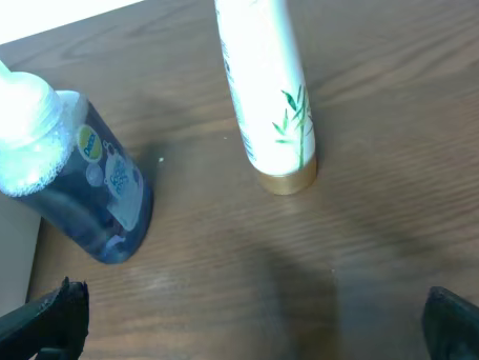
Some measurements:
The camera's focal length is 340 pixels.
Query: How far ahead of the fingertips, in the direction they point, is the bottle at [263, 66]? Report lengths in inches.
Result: 4.3in
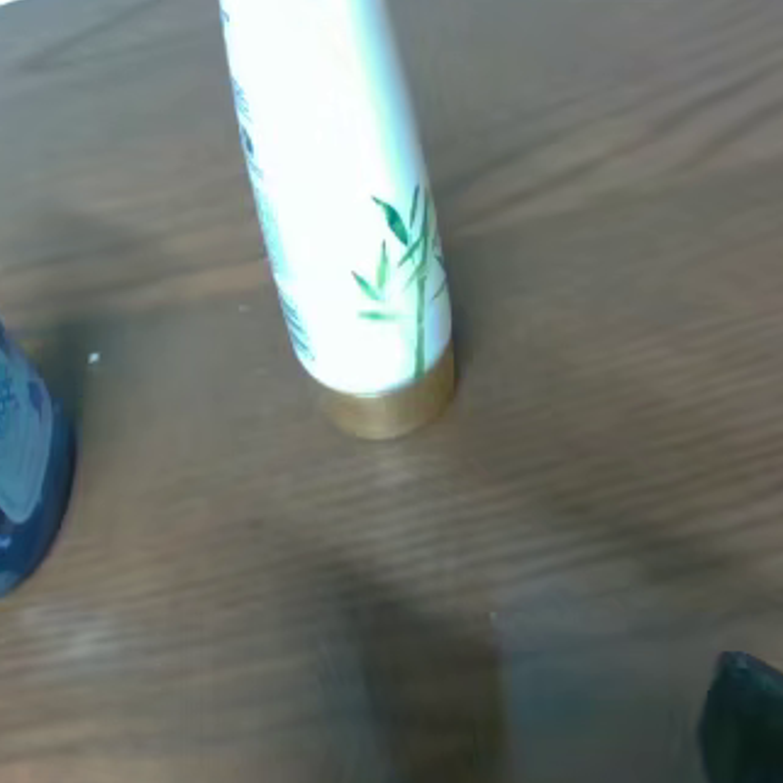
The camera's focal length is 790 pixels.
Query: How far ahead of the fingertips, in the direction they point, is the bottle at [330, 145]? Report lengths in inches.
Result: 4.3in
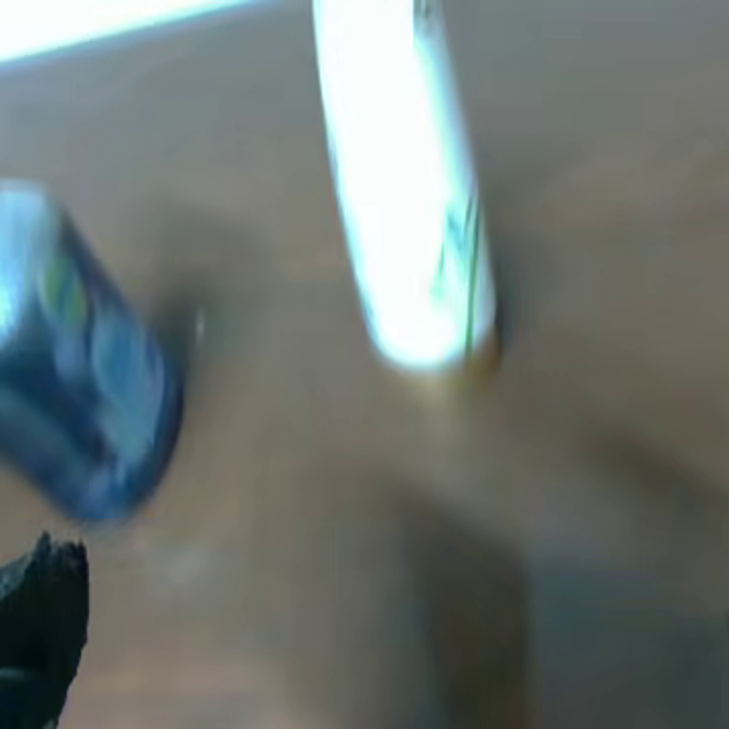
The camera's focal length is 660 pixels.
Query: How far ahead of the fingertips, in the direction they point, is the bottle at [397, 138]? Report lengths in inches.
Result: 4.3in
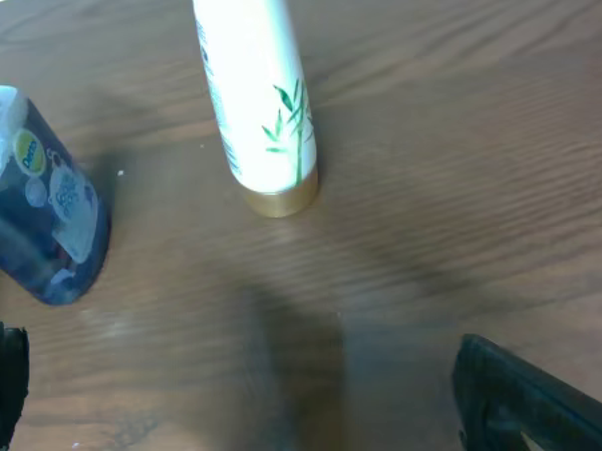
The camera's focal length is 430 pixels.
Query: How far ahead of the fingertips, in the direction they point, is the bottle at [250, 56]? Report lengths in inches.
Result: 4.3in
